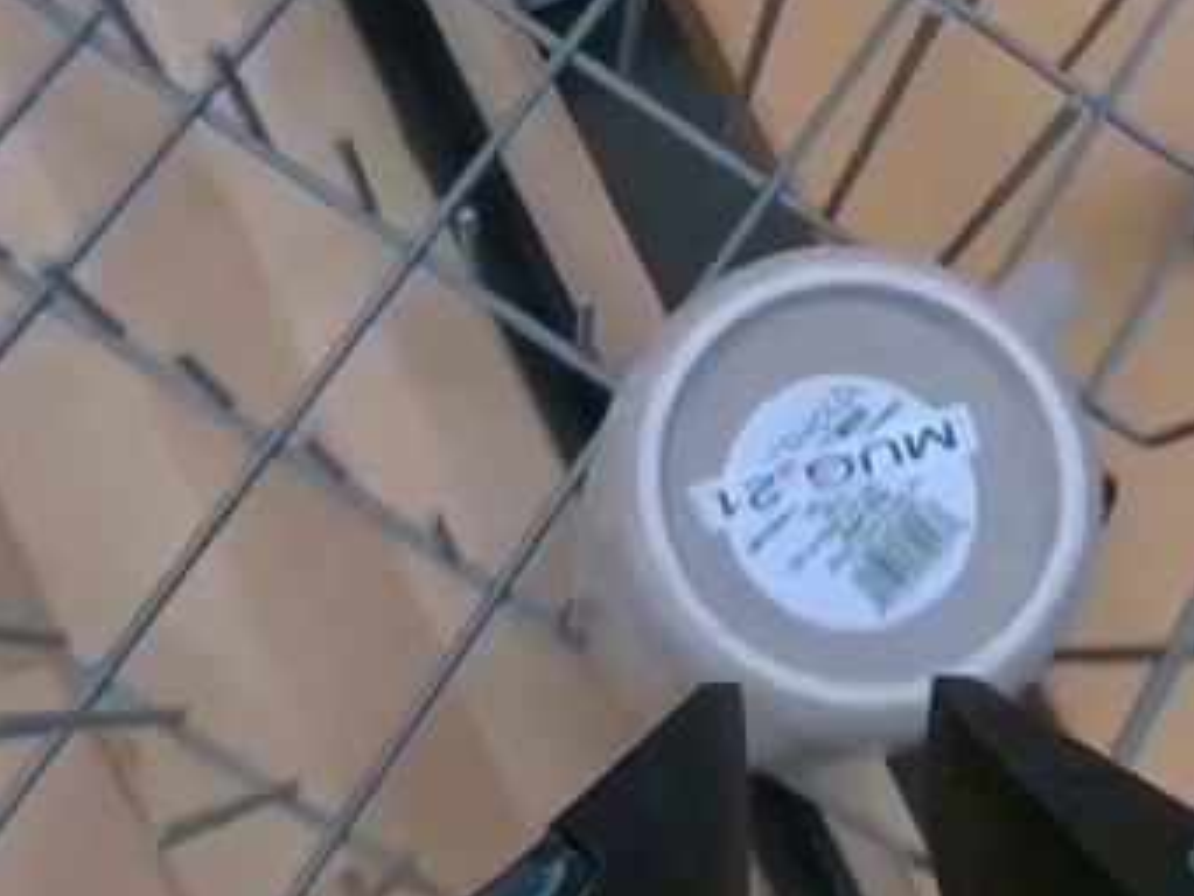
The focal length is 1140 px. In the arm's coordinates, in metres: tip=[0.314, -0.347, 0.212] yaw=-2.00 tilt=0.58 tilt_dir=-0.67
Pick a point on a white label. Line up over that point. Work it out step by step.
White label: at (838, 502)
Where the gripper would land: (631, 772)
Gap right in the image ≈ 0.023 m
Gap up in the image ≈ 0.044 m
Image right, in the arm's axes = (cos(yaw), sin(yaw)) = (cos(-2.00), sin(-2.00)) = (-0.416, -0.909)
Image up, in the arm's axes = (-sin(yaw), cos(yaw)) = (0.909, -0.416)
Move = gap right * image right + gap up * image up = 0.023 * (-0.416, -0.909) + 0.044 * (0.909, -0.416) = (0.030, -0.039) m
Target = tip + move = (0.314, -0.347) + (0.030, -0.039) = (0.344, -0.386) m
Distance to move = sqrt(0.030^2 + (-0.039)^2) = 0.049 m
Lined up to begin with (within 0.02 m)? 0.049 >= 0.02, so no
